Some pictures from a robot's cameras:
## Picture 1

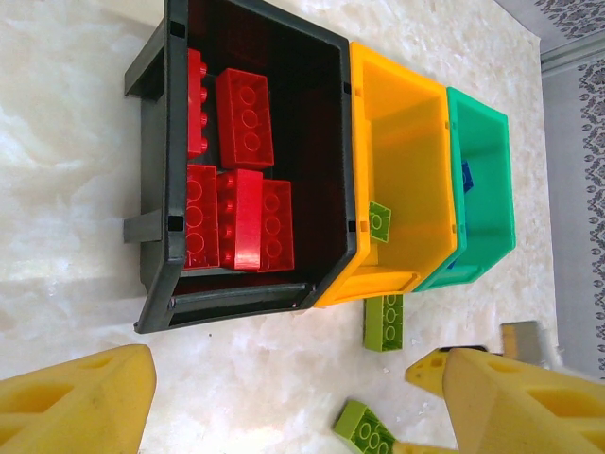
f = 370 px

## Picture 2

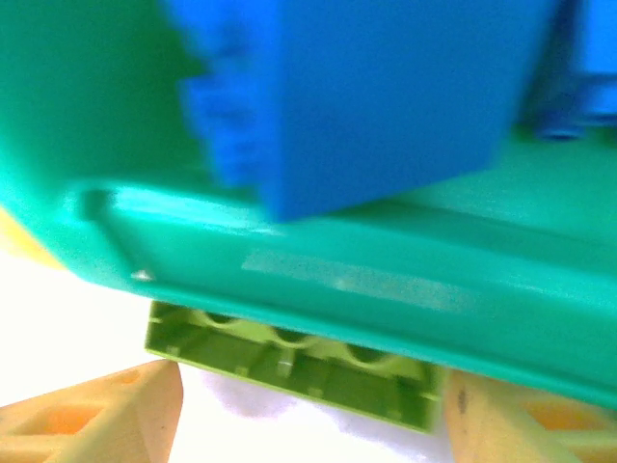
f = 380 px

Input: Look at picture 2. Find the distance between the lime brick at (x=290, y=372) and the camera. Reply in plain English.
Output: Depth: 84 mm.
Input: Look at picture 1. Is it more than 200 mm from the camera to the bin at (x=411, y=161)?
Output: yes
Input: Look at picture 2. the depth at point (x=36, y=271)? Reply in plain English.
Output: Roughly 114 mm from the viewpoint.
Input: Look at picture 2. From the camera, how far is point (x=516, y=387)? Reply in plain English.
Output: 73 mm or so.
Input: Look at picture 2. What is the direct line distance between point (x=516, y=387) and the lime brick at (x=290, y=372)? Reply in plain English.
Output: Close to 46 mm.
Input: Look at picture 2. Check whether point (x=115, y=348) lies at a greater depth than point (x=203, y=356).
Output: yes
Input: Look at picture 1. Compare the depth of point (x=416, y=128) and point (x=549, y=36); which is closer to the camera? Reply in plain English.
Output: Point (x=416, y=128) is the nearer one.
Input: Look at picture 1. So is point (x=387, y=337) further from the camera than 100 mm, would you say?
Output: yes
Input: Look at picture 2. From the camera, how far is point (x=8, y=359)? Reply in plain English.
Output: Roughly 118 mm.
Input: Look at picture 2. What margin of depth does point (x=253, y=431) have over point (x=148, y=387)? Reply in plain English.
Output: Roughly 28 mm farther from the camera.
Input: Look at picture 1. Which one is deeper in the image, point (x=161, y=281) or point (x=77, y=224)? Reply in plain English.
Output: Point (x=77, y=224) is more distant.
